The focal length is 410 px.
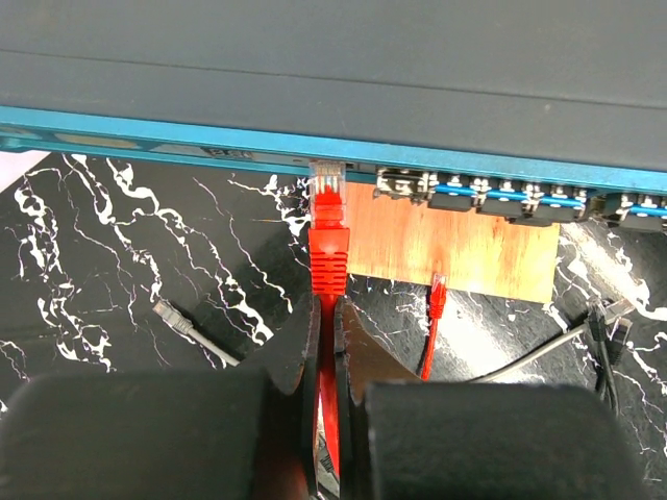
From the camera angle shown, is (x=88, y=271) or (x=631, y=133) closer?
(x=631, y=133)

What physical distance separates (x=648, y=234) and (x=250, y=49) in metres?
0.431

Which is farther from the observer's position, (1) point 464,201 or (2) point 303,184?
(2) point 303,184

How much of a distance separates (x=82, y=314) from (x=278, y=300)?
0.213m

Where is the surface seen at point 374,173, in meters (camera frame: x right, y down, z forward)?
(0.013, -0.027, 0.135)

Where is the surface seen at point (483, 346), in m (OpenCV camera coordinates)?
(0.143, 0.090, 0.392)

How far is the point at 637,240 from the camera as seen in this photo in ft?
1.274

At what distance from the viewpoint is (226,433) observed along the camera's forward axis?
1.42 inches

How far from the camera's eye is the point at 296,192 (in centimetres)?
42.1

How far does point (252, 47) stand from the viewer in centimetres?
10.7

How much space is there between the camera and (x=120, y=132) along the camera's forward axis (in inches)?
4.41

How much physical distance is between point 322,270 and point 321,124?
0.047 metres

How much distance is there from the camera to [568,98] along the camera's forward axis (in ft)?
0.334

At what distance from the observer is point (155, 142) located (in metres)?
0.118

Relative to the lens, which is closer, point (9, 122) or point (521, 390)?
point (521, 390)

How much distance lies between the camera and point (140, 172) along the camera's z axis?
43.8cm

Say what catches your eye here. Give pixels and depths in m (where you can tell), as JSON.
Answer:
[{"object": "ribbed boot", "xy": [329, 260], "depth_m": 0.131}, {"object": "clear-tipped red plug", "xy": [326, 193]}]

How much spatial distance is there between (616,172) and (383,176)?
0.059 metres
